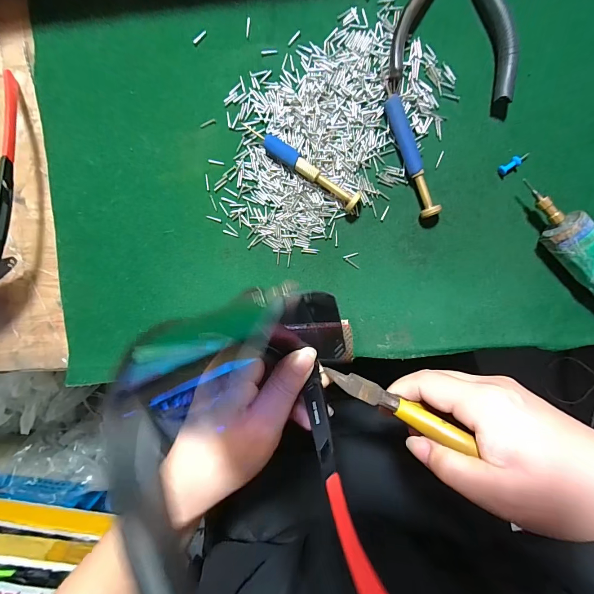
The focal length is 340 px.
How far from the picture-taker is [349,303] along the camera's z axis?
260 millimetres

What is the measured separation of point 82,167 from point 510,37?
314 mm

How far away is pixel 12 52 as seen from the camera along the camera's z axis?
249 millimetres

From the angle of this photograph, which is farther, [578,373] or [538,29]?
[578,373]

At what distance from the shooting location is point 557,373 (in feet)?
3.549

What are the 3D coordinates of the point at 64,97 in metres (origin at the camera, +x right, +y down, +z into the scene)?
(-0.172, -0.148, 0.250)

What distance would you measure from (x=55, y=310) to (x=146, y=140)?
0.152 m

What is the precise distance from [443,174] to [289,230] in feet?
0.395

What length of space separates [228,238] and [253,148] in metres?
0.069

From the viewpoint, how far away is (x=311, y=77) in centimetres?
24.0

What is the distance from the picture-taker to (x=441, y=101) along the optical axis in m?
0.240

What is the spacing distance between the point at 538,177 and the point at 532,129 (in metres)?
0.034

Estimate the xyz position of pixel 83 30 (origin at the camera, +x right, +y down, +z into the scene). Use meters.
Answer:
(-0.157, -0.195, 0.247)

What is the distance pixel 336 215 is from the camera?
25.1 centimetres

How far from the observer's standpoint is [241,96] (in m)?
0.244

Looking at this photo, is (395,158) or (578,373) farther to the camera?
(578,373)

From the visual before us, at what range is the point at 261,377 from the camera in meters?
0.194

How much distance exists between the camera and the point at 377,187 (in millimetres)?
249

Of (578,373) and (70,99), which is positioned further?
(578,373)

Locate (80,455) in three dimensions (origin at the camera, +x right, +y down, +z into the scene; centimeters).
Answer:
(-48.2, 35.2, 74.7)

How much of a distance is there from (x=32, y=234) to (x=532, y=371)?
1.350 metres
